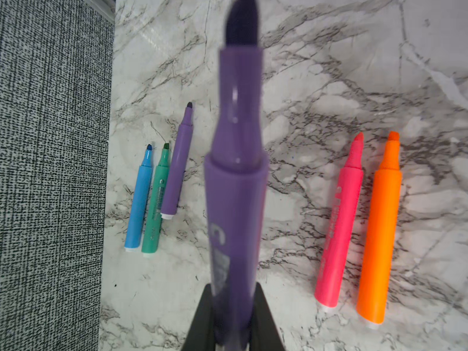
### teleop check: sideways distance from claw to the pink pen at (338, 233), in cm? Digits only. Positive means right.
7.8

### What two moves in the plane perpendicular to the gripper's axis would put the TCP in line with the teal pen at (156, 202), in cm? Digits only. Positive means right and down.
-8.3, 3.4

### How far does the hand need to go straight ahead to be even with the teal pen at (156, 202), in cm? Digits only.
12.8

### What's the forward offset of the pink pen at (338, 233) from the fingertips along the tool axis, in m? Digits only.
0.049

